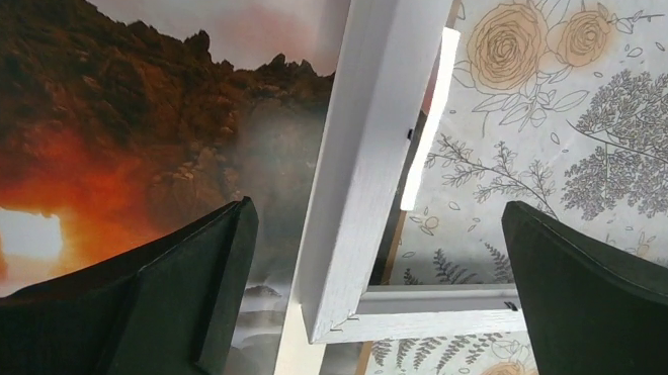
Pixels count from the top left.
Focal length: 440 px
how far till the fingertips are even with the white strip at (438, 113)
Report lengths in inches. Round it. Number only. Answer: 2
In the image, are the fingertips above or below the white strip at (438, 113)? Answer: Below
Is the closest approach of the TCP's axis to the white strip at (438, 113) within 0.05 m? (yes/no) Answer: Yes
